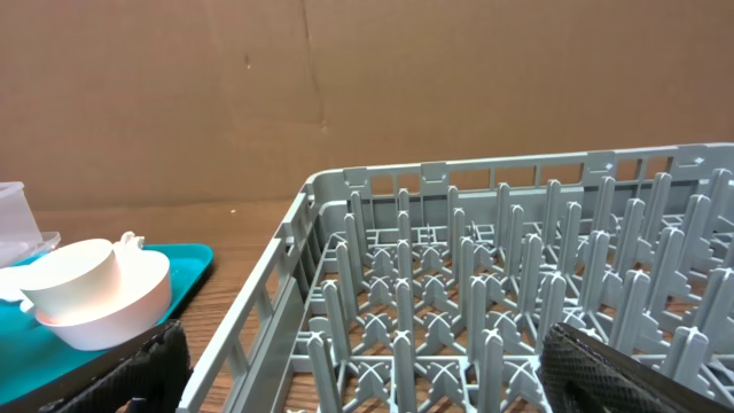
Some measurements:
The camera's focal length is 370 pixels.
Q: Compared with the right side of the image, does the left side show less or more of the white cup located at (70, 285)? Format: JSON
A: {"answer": "more"}
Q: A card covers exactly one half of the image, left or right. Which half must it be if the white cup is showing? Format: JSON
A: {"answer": "right"}
